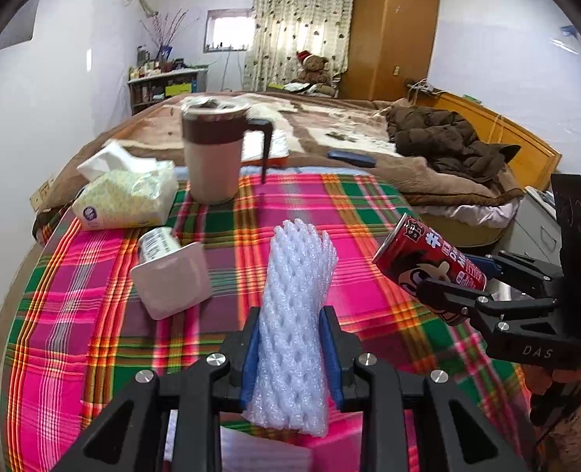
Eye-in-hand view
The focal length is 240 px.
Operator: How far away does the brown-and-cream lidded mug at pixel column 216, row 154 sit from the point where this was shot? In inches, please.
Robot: Estimated at 10.6 inches.
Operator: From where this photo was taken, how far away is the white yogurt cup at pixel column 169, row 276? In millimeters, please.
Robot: Roughly 169 millimeters from the viewpoint.
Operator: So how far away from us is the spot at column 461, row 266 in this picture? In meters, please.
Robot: The camera is 0.137 meters from the spot at column 461, row 266.
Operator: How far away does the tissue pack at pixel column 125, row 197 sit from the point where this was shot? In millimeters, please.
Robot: Somewhere near 234 millimeters.
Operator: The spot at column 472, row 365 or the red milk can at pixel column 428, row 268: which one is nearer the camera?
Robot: The red milk can at pixel column 428, row 268 is closer.
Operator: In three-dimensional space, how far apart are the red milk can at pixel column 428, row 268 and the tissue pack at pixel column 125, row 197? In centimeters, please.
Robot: The distance is about 30.7 centimeters.
